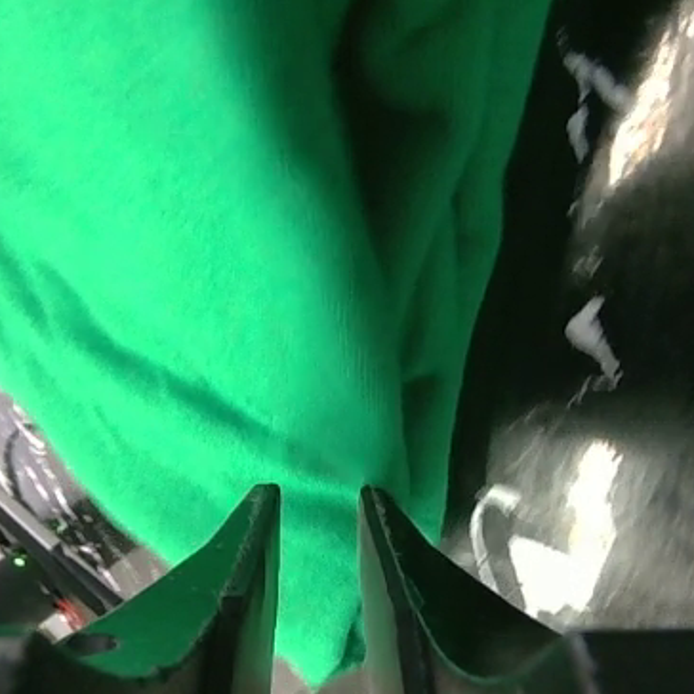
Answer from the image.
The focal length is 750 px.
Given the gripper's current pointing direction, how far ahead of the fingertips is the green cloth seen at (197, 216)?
2 cm

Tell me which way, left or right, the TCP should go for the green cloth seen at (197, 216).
left

